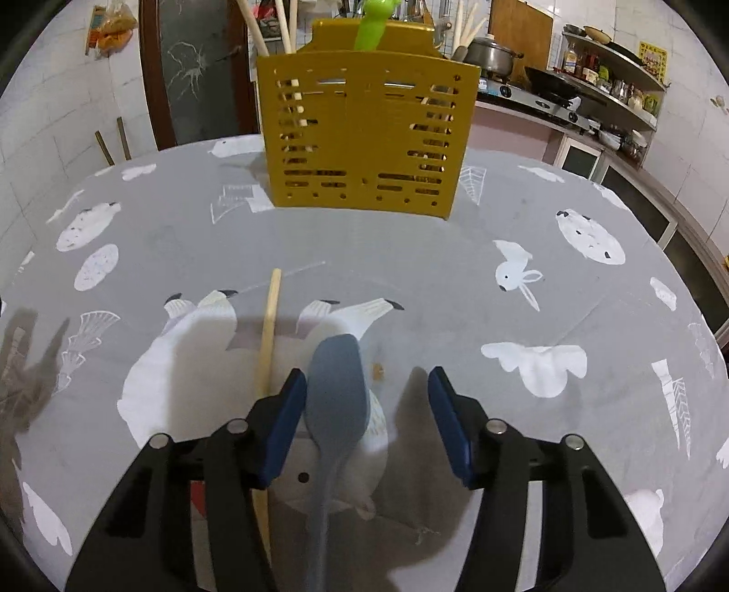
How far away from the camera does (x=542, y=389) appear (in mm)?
126

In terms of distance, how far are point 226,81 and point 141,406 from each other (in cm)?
156.1

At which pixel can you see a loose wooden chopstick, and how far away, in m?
[268, 332], 0.141 m

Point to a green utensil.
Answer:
(373, 24)

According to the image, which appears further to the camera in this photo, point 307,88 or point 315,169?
point 315,169

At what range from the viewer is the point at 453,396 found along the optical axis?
90 millimetres

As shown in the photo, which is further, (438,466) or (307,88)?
(307,88)

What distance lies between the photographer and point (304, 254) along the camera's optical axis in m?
0.181

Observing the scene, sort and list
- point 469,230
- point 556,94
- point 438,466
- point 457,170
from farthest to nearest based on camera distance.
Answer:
1. point 556,94
2. point 469,230
3. point 457,170
4. point 438,466

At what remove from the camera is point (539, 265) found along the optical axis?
0.189 metres

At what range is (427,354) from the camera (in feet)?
0.456

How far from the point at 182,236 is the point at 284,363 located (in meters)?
0.150

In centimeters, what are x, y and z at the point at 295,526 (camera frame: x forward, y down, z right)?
(8.3, 9.2, -2.8)

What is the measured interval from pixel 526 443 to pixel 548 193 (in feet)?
1.066

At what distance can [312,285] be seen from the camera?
0.165 meters

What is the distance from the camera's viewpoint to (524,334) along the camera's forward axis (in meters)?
0.149

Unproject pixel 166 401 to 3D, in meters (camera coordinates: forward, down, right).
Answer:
(0.110, 0.053, -0.102)

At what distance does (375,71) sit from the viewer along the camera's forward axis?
136mm

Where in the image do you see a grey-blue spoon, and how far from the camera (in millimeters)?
(336, 392), 117 millimeters

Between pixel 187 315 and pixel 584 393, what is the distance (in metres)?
0.244
